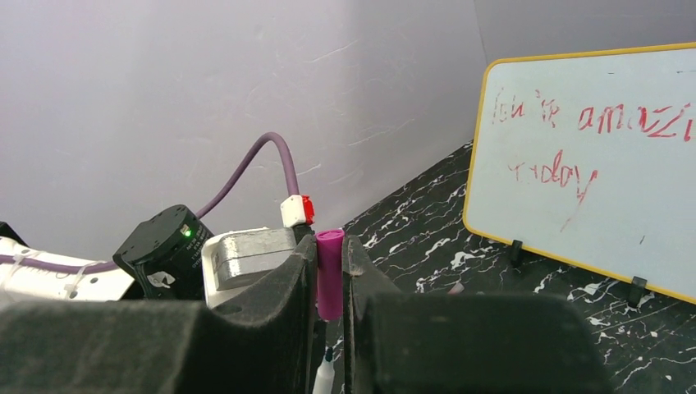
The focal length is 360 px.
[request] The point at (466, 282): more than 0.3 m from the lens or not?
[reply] yes
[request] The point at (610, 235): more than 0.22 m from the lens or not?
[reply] yes
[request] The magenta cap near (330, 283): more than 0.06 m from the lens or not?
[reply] yes
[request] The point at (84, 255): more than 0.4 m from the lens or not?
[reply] yes
